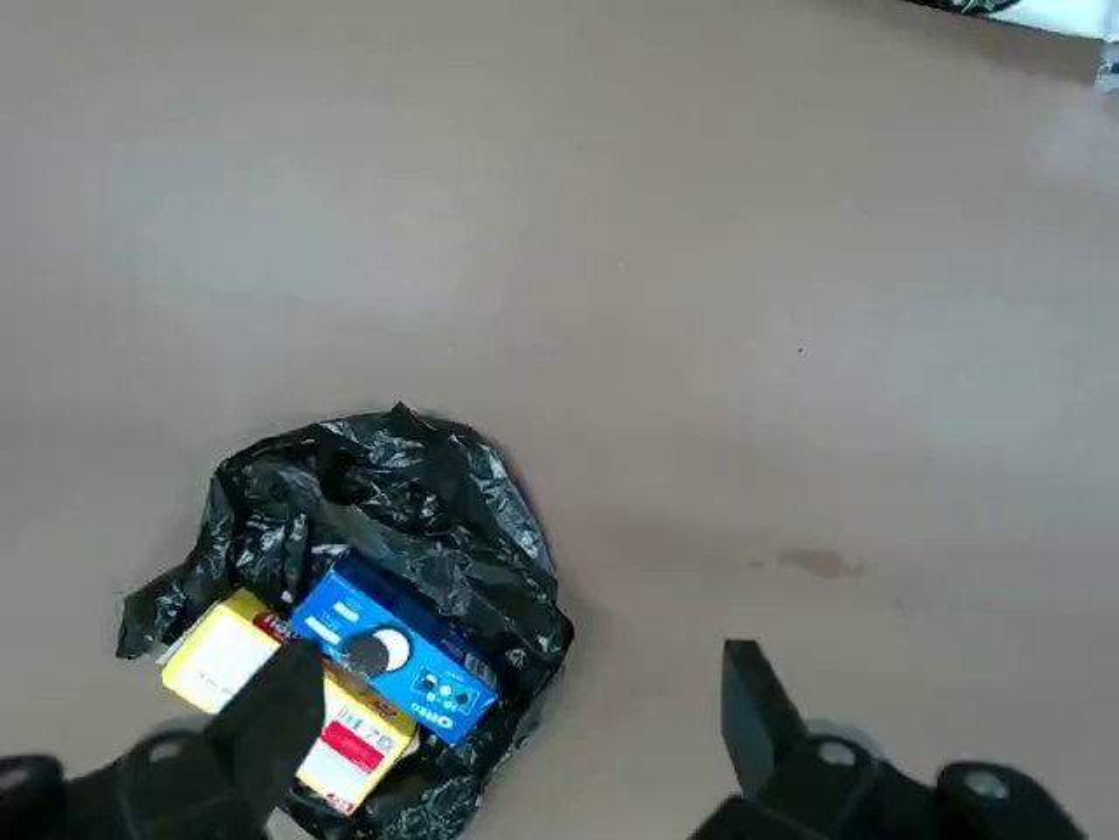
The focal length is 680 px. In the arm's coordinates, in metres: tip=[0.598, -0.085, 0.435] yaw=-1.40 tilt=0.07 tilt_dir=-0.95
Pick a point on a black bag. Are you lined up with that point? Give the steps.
Black bag: pixel (406, 489)
Where the gripper would land: (530, 439)
Offset right in the picture ~ -0.092 m
Offset up in the picture ~ -0.027 m
Picture right, in the arm's axes = (cos(yaw), sin(yaw)) = (cos(-1.40), sin(-1.40)) = (0.170, -0.985)
Picture up, in the arm's axes = (-sin(yaw), cos(yaw)) = (0.985, 0.170)
Move = offset right * picture right + offset up * picture up = -0.092 * (0.170, -0.985) + (-0.027) * (0.985, 0.170) = (-0.042, 0.086) m
New position = tip + move = (0.598, -0.085) + (-0.042, 0.086) = (0.556, 0.001) m
Length of the move = sqrt((-0.042)**2 + 0.086**2) = 0.096 m
Lined up (within 0.02 m)? 0.096 >= 0.02, so no
